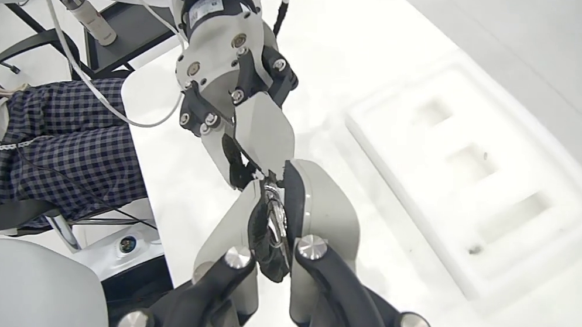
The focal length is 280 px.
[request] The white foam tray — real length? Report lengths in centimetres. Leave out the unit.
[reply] 33.1
